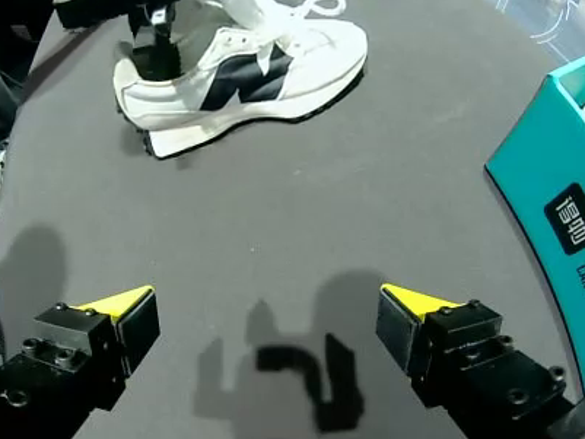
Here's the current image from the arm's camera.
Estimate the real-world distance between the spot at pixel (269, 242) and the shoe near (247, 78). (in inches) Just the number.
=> 6.1
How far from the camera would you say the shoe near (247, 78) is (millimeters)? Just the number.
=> 269
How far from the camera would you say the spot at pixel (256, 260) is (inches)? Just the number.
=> 10.7
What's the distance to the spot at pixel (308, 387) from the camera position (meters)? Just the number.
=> 0.229
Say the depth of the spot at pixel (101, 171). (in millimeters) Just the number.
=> 316
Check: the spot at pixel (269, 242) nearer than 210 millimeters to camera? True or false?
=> false
